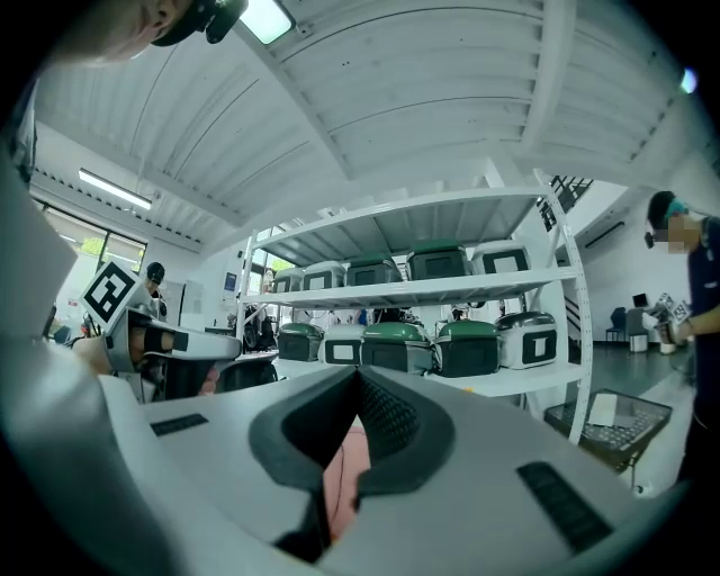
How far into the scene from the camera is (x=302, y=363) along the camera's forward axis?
0.960 m

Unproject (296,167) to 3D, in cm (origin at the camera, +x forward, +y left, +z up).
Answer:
(159.8, 71.1, 131.3)

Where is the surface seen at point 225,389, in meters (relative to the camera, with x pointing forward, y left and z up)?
(0.413, 0.438, -0.341)

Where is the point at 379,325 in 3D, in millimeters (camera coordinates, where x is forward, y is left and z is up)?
(810, -93, -198)

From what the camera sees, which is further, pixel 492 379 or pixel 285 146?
pixel 285 146

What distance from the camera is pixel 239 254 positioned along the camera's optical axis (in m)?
4.184

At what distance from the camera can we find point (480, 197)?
2.110ft

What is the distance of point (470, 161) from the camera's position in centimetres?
117.7

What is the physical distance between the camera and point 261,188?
73.47 inches

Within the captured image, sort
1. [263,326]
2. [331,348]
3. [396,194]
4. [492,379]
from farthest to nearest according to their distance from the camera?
1. [263,326]
2. [396,194]
3. [331,348]
4. [492,379]

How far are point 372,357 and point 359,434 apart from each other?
346 millimetres

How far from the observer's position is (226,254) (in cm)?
384.5

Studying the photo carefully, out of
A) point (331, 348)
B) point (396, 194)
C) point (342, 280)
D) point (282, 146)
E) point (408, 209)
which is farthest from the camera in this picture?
point (396, 194)

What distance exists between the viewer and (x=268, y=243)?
45.29 inches

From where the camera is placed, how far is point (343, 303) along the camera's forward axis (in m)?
1.332

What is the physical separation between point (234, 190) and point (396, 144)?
6.928 feet

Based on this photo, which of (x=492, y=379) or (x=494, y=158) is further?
(x=494, y=158)

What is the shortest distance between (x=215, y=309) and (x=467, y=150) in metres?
5.518

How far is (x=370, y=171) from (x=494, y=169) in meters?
1.185

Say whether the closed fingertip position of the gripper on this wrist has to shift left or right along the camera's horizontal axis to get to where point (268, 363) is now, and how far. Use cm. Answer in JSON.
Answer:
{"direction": "left", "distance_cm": 35.8}

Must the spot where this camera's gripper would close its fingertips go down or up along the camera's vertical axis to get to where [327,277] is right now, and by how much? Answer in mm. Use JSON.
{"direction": "up", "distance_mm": 103}

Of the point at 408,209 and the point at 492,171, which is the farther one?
the point at 492,171

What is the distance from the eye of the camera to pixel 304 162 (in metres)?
1.553

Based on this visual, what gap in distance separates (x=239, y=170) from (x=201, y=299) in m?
3.364

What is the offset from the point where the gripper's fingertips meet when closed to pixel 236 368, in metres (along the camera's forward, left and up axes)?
(0.357, 0.409, -0.228)

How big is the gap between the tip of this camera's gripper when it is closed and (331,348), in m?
0.932

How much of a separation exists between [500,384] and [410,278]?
59.6 cm
